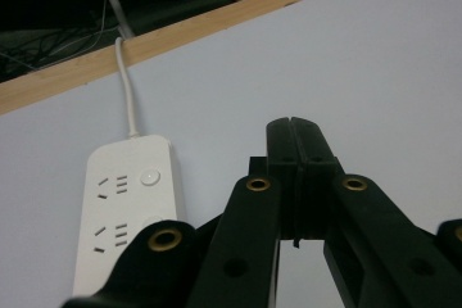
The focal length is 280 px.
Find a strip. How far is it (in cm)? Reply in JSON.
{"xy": [128, 205], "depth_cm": 20.6}
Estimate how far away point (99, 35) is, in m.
1.643
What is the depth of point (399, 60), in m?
0.364
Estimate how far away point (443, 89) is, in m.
0.329
